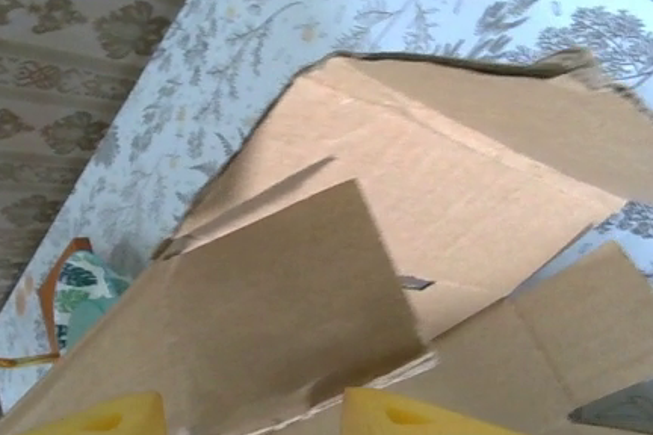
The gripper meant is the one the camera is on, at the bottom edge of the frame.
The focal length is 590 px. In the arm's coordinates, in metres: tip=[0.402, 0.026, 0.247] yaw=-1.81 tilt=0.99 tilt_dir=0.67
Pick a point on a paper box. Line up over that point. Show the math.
Paper box: at (585, 334)
Where the gripper would land: (630, 323)
Offset right in the image ≈ -0.014 m
Offset up in the image ≈ -0.005 m
Image right, in the arm's axes = (cos(yaw), sin(yaw)) = (cos(-1.81), sin(-1.81)) = (-0.237, -0.972)
Image up, in the arm's axes = (-sin(yaw), cos(yaw)) = (0.972, -0.237)
Move = offset right · image right + offset up · image up = -0.014 · (-0.237, -0.972) + (-0.005) · (0.972, -0.237) = (-0.002, 0.015) m
Target = tip + move = (0.402, 0.026) + (-0.002, 0.015) = (0.400, 0.041) m
Length of the move = √((-0.002)² + 0.015²) = 0.015 m
Lined up to begin with (within 0.02 m)? 0.015 < 0.02, so yes
